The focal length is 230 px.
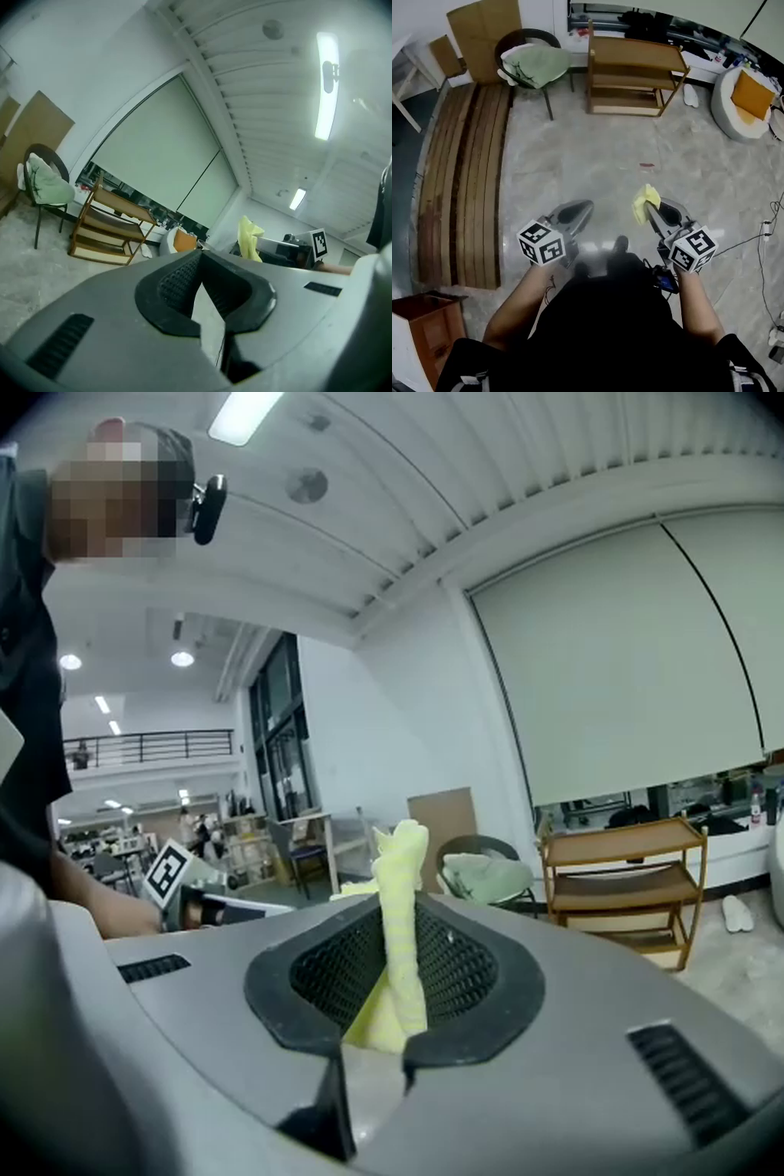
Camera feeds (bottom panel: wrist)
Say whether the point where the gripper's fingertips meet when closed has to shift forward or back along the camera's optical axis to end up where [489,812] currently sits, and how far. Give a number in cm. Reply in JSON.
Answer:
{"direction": "forward", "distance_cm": 144.1}

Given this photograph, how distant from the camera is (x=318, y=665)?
9.230ft

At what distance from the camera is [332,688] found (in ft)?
8.580

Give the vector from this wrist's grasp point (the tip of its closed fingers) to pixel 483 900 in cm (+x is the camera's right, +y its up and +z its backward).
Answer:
(46.6, -55.0, -96.2)

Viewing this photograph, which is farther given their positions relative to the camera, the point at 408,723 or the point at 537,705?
the point at 408,723

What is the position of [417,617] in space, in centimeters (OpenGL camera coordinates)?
(20.7, 141.5, -171.9)

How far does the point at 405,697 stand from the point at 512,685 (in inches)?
34.31

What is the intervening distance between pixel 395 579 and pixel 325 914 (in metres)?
2.410

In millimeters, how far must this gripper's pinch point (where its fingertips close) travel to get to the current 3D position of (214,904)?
227

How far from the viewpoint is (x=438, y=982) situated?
0.245 feet

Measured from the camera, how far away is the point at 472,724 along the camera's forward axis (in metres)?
1.556

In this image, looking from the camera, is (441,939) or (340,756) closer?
(441,939)

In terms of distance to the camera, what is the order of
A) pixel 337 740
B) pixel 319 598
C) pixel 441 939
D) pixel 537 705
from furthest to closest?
1. pixel 337 740
2. pixel 319 598
3. pixel 537 705
4. pixel 441 939

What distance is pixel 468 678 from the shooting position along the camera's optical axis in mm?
1519

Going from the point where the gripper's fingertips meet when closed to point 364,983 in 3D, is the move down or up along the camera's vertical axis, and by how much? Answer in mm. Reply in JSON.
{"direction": "down", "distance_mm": 32}

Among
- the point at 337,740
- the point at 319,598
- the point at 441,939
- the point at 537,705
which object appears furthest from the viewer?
the point at 337,740

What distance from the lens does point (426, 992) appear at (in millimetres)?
81

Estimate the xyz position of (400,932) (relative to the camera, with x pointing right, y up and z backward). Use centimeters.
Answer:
(0.3, -6.6, -9.3)

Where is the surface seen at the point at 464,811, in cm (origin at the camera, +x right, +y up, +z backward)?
(53.9, -20.0, -166.9)

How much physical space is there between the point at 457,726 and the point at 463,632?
0.702m

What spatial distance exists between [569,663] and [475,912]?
5.931 feet

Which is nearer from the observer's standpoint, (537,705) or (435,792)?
(537,705)

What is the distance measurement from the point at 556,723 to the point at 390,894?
172.1 centimetres

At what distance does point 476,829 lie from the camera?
1628 mm

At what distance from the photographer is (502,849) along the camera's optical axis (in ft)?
4.650

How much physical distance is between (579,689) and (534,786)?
2.383 feet

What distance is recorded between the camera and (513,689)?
4.897 ft
